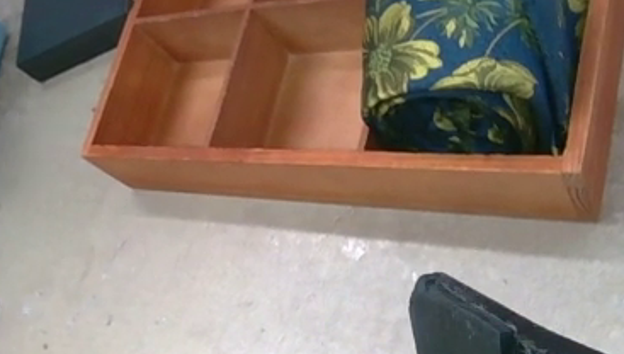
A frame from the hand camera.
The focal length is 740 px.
Out of pixel (463, 85) and pixel (106, 327), which one is the farther away?
pixel (106, 327)

From where this photo was taken, how far away is pixel (330, 2) (millimetres)?
377 millimetres

Of pixel (5, 142) and pixel (194, 239), which has the smaller depth?
pixel (194, 239)

Which has more distance from the camera: pixel (526, 5) or pixel (131, 262)?
pixel (131, 262)

